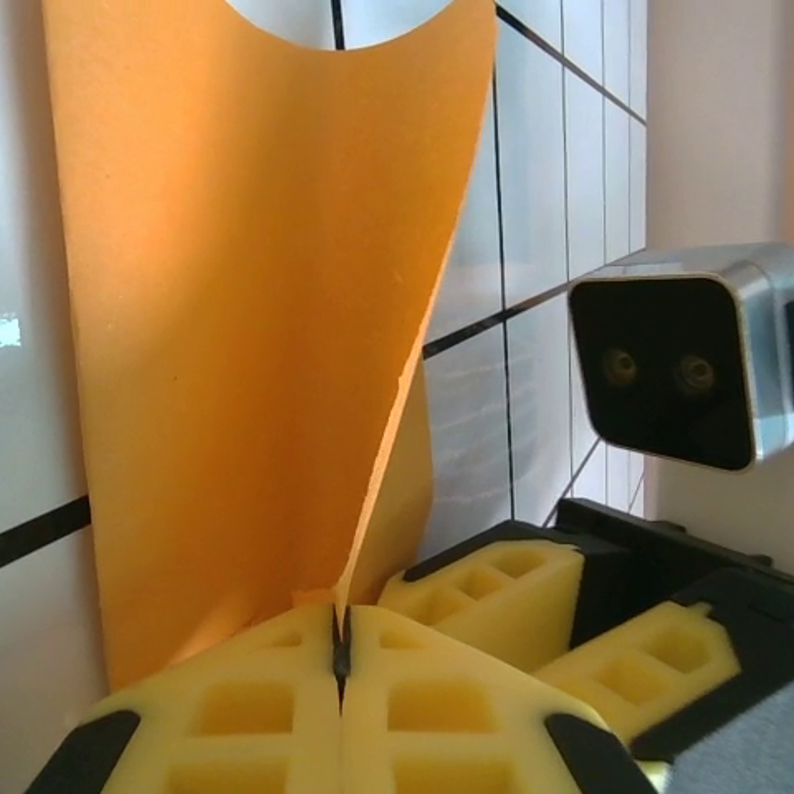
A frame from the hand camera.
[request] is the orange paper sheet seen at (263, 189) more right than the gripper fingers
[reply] Nope.
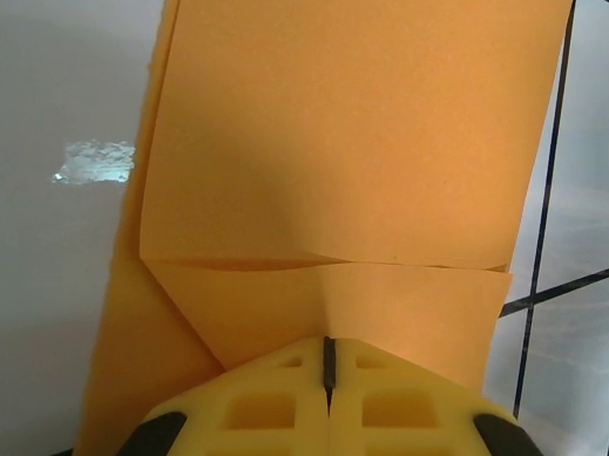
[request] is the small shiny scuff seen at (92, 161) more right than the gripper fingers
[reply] Nope.
